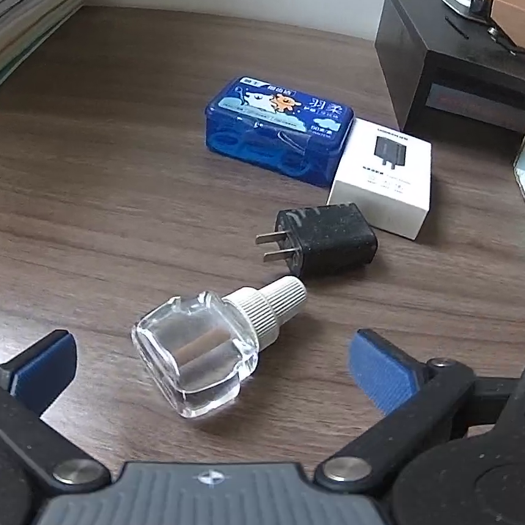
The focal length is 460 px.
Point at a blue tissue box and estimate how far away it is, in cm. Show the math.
Pixel: (277, 128)
Edge pixels: (207, 105), (343, 150)
Span in the image = sqrt((343 - 207)^2 + (150 - 105)^2) = 143 px
True span: about 8.8 cm
Distance = focal length * true span / span in the image = 460 * 8.8 / 143 = 28.3 cm
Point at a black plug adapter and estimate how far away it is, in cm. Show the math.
Pixel: (323, 241)
Edge pixels: (312, 206), (321, 276)
Span in the image = sqrt((321 - 312)^2 + (276 - 206)^2) = 71 px
True span: about 3.7 cm
Distance = focal length * true span / span in the image = 460 * 3.7 / 71 = 24.0 cm
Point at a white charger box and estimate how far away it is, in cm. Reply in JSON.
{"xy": [385, 176], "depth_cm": 25.1}
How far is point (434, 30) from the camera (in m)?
0.31
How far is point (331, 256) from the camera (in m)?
0.22
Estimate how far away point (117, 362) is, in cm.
19.2
